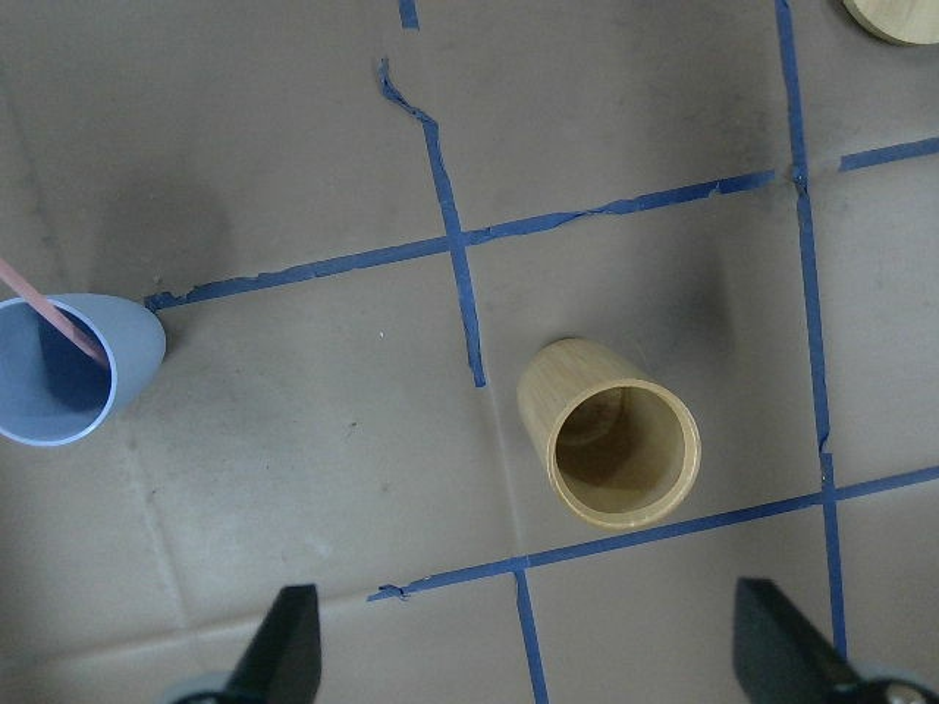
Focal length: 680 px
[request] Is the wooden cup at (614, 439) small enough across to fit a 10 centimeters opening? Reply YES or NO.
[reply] YES.
